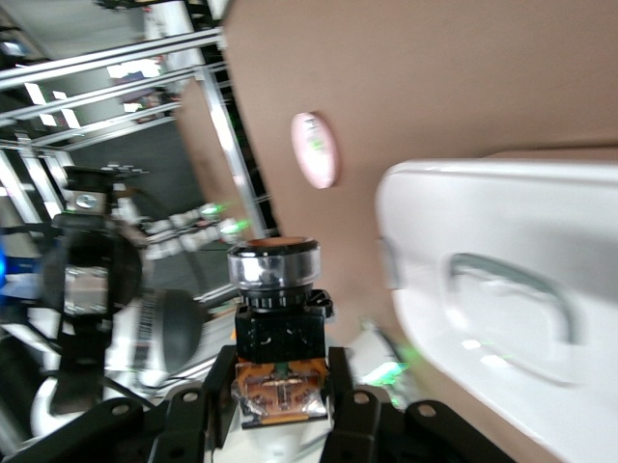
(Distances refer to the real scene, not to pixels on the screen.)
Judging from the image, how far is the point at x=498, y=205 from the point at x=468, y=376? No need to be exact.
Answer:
172 mm.
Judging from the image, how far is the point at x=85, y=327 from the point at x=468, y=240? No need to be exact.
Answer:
341 mm.
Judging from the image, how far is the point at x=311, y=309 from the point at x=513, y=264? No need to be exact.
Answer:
179 mm.
